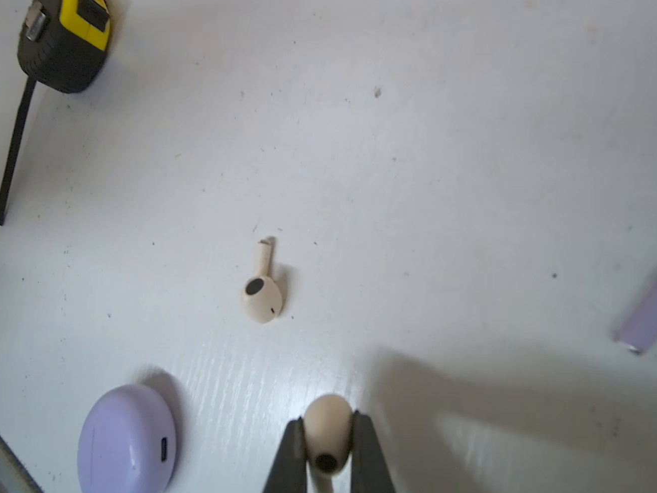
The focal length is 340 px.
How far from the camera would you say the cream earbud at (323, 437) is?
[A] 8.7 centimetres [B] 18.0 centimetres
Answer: A
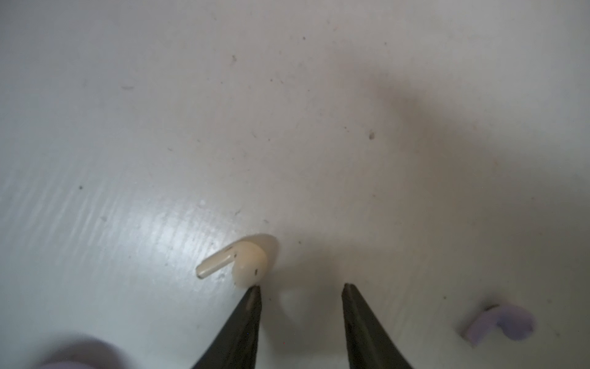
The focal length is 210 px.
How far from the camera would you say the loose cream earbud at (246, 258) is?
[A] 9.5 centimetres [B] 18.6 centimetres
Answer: A
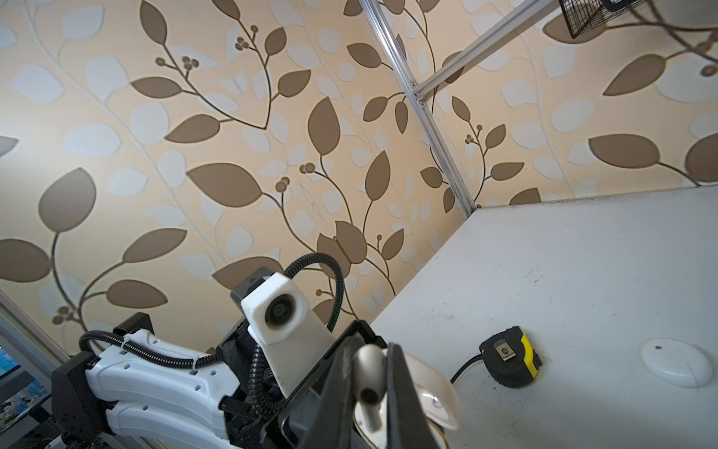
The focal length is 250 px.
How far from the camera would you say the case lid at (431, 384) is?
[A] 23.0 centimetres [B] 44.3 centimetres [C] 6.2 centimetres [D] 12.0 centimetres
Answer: D
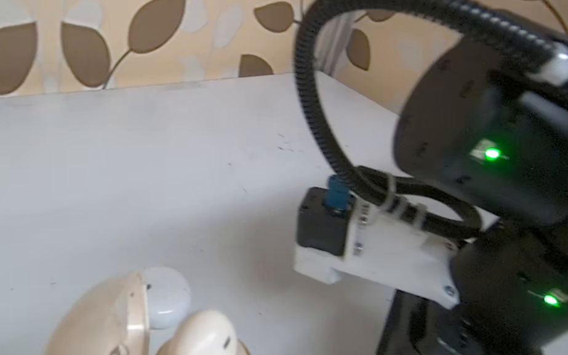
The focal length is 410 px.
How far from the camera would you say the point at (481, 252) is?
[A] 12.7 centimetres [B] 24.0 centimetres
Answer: B
